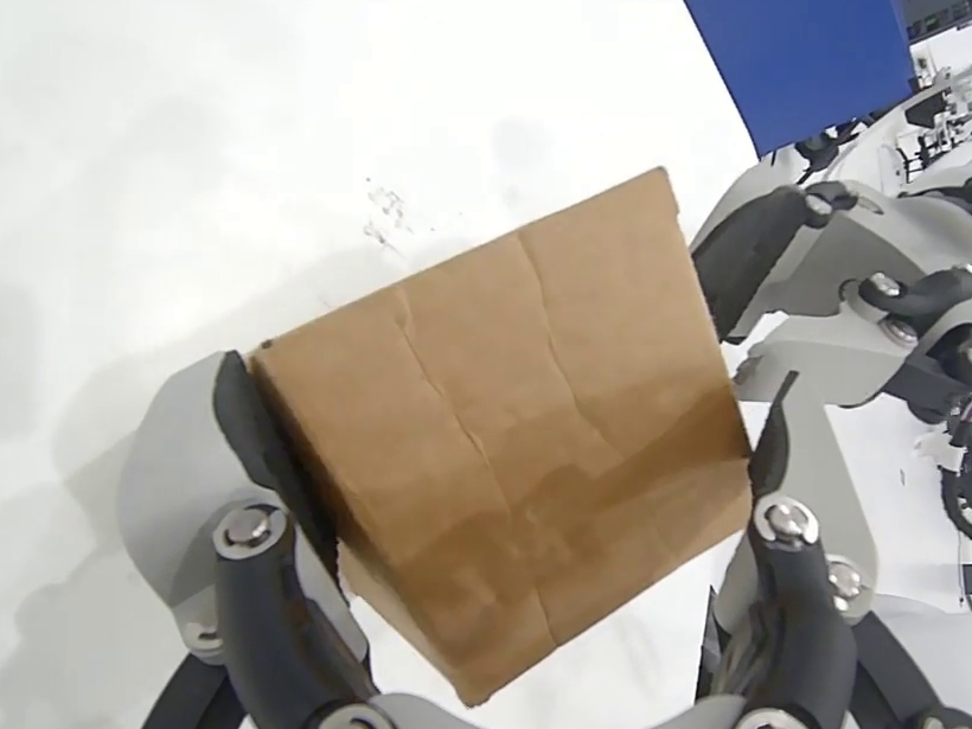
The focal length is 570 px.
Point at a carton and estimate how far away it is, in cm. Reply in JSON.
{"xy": [503, 409], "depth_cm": 10.5}
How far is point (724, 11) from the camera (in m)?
0.97
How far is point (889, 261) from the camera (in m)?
0.16
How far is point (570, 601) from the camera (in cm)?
11.9
